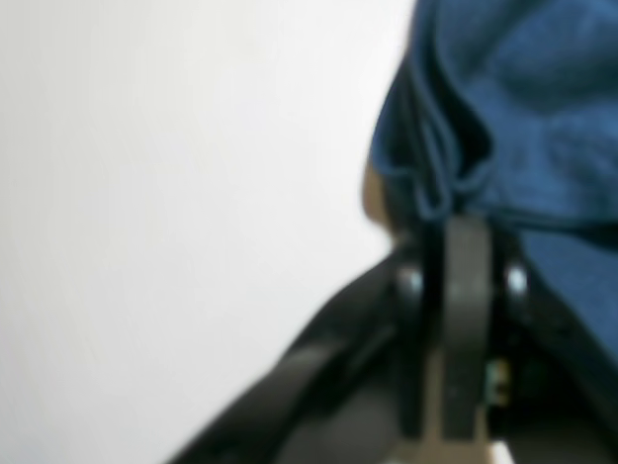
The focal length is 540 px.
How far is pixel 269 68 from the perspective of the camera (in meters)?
0.13

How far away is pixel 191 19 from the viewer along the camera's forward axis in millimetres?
141

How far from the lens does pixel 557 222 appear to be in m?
0.11

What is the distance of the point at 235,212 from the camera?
12.9 centimetres

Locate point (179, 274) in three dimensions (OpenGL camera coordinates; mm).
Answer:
(-27, -10, -128)

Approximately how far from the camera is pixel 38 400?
129 millimetres

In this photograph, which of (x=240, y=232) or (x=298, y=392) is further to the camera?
(x=240, y=232)

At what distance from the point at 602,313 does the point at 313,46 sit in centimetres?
9.0

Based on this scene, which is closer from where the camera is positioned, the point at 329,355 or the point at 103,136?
the point at 329,355

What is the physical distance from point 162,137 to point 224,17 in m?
0.03

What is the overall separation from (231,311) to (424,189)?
50mm

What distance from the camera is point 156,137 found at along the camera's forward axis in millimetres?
136

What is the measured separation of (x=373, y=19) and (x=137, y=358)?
0.09m

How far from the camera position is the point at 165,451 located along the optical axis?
120 mm

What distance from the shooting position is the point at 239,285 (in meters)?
0.12

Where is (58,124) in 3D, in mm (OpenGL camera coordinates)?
(-54, 24, -142)

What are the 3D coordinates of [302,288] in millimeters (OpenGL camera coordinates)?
(-1, -13, -122)

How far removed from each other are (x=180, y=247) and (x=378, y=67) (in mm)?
60

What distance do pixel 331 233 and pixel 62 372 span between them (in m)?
0.06

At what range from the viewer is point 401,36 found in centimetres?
12.8

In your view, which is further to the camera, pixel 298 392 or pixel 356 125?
pixel 356 125
